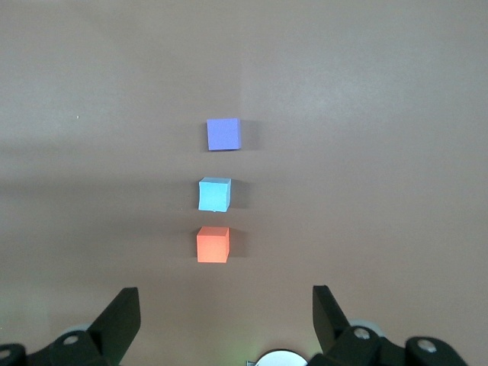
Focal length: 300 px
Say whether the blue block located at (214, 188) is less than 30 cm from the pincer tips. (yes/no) no
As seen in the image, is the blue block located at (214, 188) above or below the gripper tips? above
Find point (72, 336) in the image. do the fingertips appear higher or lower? higher
